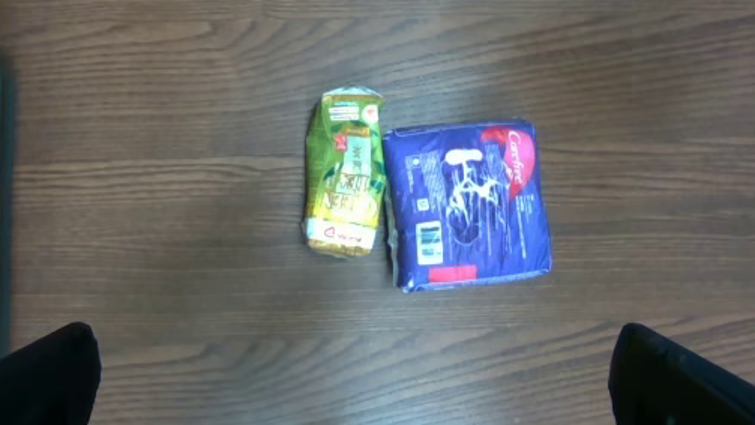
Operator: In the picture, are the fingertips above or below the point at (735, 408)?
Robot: Above
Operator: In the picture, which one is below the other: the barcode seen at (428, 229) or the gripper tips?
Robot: The gripper tips
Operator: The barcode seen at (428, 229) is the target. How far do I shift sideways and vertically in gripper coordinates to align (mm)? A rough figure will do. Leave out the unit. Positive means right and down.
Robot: [65, 129]
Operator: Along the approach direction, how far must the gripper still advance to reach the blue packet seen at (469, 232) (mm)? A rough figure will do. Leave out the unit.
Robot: 250
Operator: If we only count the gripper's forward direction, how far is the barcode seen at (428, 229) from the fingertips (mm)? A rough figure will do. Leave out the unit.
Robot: 252
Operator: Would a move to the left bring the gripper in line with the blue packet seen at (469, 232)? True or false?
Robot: False
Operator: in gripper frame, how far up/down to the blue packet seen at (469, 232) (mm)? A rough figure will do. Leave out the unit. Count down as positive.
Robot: 131
